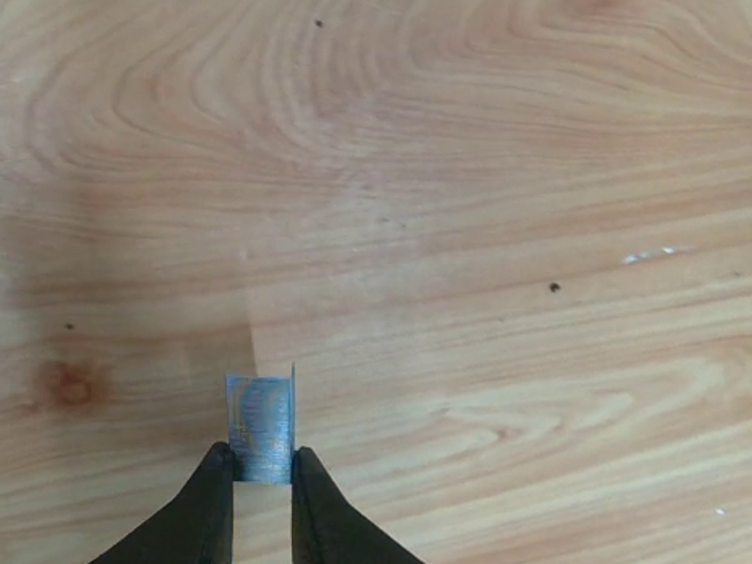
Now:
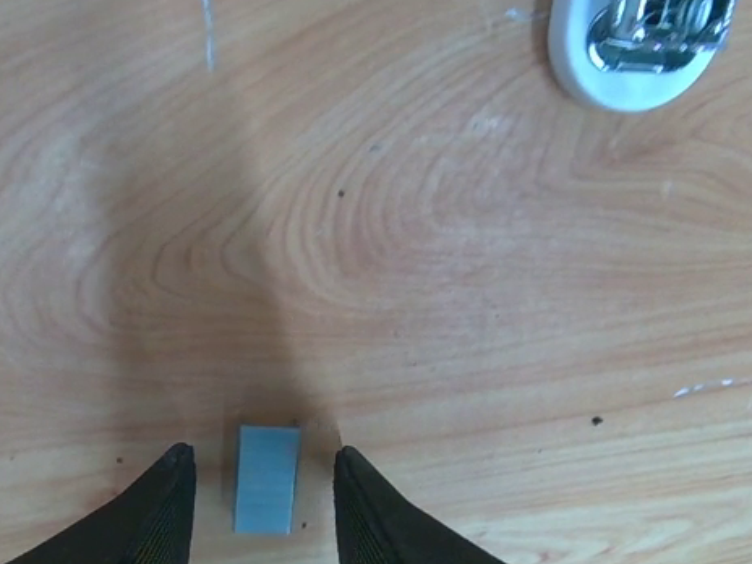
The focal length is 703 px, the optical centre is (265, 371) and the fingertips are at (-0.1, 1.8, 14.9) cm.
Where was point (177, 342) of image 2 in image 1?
[140, 186]
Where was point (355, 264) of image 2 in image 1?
[331, 105]
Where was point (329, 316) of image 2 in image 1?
[302, 163]
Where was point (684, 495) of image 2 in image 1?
[628, 367]
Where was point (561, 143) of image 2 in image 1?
out of view
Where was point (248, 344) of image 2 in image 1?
[217, 191]
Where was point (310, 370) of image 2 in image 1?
[281, 223]
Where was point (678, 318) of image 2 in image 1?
[630, 181]
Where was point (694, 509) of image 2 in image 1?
[636, 382]
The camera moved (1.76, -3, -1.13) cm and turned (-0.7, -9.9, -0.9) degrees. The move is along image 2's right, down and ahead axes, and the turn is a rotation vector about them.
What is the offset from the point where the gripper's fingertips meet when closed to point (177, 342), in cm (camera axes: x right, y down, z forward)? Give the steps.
Same point in image 1: (140, 186)
Lens distortion: small
Corrected for the turn = (140, 186) rotated by (0.7, 9.9, 0.9) degrees = (265, 179)
Disparity in y = 179 - 342 = -163 px
Pixels from centre = 179 - 371 = -192 px
Depth = (focal length * move down - pixels from centre * move ahead) / disparity = (703 * (-3) - (-192) * (-1.13)) / (-163) = (-2109 - 216.96) / (-163) = -2325.96 / (-163) = 14.3 cm
Right of the camera = (x - centre x) * depth / focal length = (177 - 265) * 14.3 / 703 = -1.8 cm
Down from the camera = (y - centre y) * depth / focal length = (342 - 371) * 14.3 / 703 = -0.6 cm
Offset = (right, down, depth) - fingertips = (-1.8, -0.6, 14.3) - (-0.1, 1.8, 14.9) = (-1.7, -2.4, -0.6) cm
Is that point where the fingertips would close? no
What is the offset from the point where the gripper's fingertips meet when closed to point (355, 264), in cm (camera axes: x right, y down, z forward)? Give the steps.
Same point in image 1: (331, 105)
Lens distortion: small
Corrected for the turn = (331, 105) rotated by (0.7, 9.9, 0.9) degrees = (462, 88)
Disparity in y = 88 - 264 = -176 px
Pixels from centre = 88 - 371 = -283 px
Depth = (focal length * move down - pixels from centre * move ahead) / disparity = (703 * (-3) - (-283) * (-1.13)) / (-176) = (-2109 - 319.79) / (-176) = -2428.79 / (-176) = 13.8 cm
Right of the camera = (x - centre x) * depth / focal length = (355 - 265) * 13.8 / 703 = 1.8 cm
Down from the camera = (y - centre y) * depth / focal length = (264 - 371) * 13.8 / 703 = -2.1 cm
Offset = (right, down, depth) - fingertips = (1.8, -2.1, 13.8) - (-0.1, 1.8, 14.9) = (1.9, -3.9, -1.1) cm
Is that point where the fingertips would close? no
